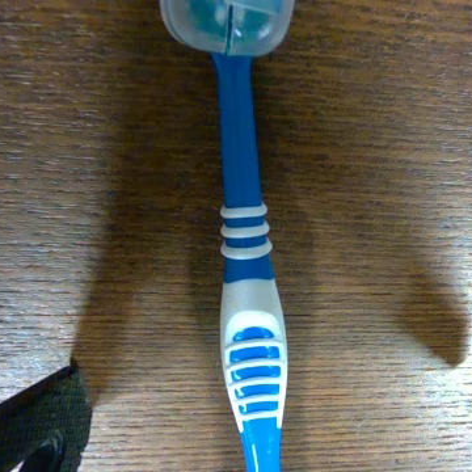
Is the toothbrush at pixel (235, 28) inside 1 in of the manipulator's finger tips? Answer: no
